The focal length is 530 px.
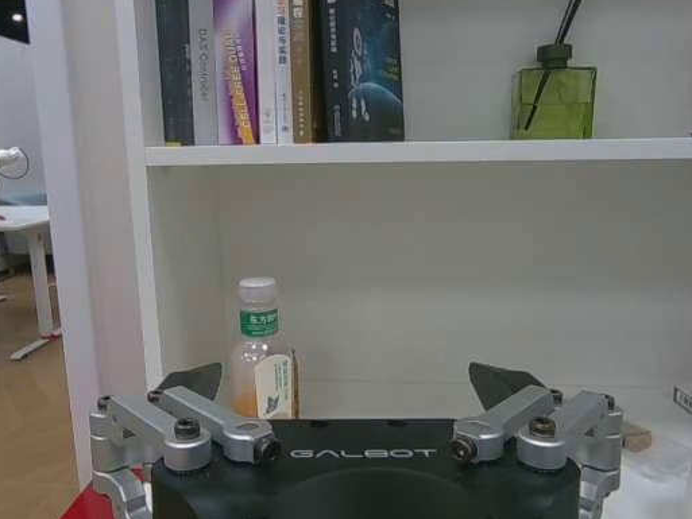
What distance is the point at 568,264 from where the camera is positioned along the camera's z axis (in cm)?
74.2

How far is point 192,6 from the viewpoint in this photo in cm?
54.1

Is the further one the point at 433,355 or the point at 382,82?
the point at 433,355

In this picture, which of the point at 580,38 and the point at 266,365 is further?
the point at 580,38

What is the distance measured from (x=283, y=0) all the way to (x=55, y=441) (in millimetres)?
2092

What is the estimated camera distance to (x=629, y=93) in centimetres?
69.2

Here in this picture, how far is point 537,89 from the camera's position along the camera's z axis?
0.66m

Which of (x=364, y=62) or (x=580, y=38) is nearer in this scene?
(x=364, y=62)

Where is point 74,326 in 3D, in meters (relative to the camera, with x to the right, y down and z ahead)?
(-0.419, 0.105, 0.797)

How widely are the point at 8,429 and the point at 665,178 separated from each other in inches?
95.44

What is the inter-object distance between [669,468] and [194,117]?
0.63 metres

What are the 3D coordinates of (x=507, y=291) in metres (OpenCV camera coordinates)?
(0.226, 0.045, 0.754)

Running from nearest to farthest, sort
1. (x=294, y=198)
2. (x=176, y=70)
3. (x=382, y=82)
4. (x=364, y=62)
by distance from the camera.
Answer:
(x=176, y=70) < (x=364, y=62) < (x=382, y=82) < (x=294, y=198)

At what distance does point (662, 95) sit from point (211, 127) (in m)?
0.57

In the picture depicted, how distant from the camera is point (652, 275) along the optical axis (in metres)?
0.74

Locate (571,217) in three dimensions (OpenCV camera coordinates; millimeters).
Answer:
(304, -57, 729)

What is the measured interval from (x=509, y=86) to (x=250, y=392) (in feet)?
1.65

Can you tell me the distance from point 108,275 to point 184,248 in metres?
0.25

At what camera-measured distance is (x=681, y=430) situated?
0.66 m

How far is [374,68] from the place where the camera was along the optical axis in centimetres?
60.3

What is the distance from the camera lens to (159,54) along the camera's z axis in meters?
0.53

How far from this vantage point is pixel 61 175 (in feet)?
2.47

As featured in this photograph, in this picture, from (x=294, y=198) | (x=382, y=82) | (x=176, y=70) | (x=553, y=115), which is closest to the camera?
(x=176, y=70)
